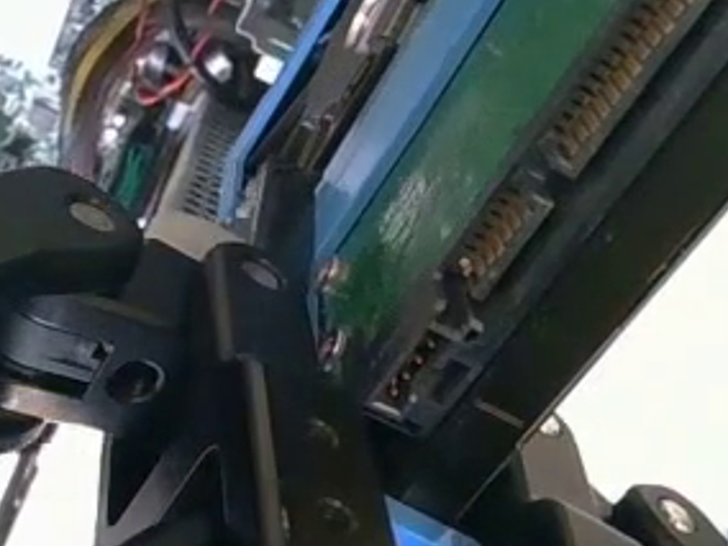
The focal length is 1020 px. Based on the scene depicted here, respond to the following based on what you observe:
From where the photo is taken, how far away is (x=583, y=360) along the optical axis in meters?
0.11

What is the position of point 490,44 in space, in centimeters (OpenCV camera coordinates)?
(1.4, -2.6, 11.6)

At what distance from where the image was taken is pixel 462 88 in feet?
0.39

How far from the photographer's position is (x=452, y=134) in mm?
117

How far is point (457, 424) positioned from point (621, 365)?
1.491ft

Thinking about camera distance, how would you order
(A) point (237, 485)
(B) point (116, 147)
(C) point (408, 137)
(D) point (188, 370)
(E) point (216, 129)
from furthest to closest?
1. (B) point (116, 147)
2. (E) point (216, 129)
3. (C) point (408, 137)
4. (D) point (188, 370)
5. (A) point (237, 485)

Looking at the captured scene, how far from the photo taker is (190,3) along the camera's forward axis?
37.0cm

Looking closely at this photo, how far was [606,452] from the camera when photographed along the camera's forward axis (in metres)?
0.58

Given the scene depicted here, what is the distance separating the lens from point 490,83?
113mm

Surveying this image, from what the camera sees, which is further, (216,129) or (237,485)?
(216,129)

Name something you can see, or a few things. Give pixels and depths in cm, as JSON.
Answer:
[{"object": "disk", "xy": [524, 175], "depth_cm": 10.3}]

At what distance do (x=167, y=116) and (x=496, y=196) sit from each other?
1.122 feet

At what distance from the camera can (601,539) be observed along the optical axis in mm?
104

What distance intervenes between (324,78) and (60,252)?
0.07 meters

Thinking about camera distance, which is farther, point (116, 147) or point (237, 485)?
point (116, 147)

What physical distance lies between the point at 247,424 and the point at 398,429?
0.03m

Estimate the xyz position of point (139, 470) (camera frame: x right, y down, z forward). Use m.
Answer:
(-0.025, 0.022, 0.109)

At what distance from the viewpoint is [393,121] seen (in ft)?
0.42
